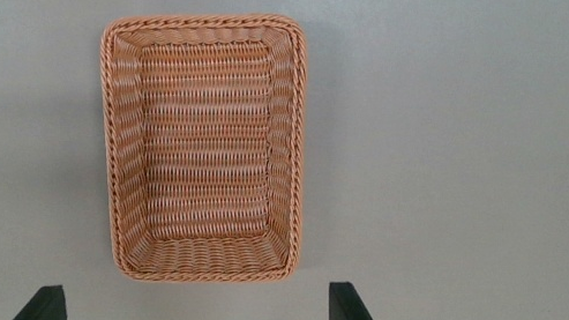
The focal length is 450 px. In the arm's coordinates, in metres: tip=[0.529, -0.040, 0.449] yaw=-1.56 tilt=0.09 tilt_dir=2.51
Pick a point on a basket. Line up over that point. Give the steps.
Basket: at (203, 91)
Going straight down, the gripper lands at: (234, 111)
Error right in the picture ≈ -0.041 m
Error up in the picture ≈ 0.026 m
Picture right, in the arm's axes = (cos(yaw), sin(yaw)) = (cos(-1.56), sin(-1.56)) = (0.011, -1.000)
Picture up, in the arm's axes = (-sin(yaw), cos(yaw)) = (1.000, 0.011)
Move = error right × picture right + error up × picture up = -0.041 × (0.011, -1.000) + 0.026 × (1.000, 0.011) = (0.026, 0.041) m
Target = tip + move = (0.529, -0.040) + (0.026, 0.041) = (0.555, 0.001) m
Length of the move = √(0.026² + 0.041²) = 0.049 m
Lined up before moving (within 0.02 m)? 0.049 ≥ 0.02, so no
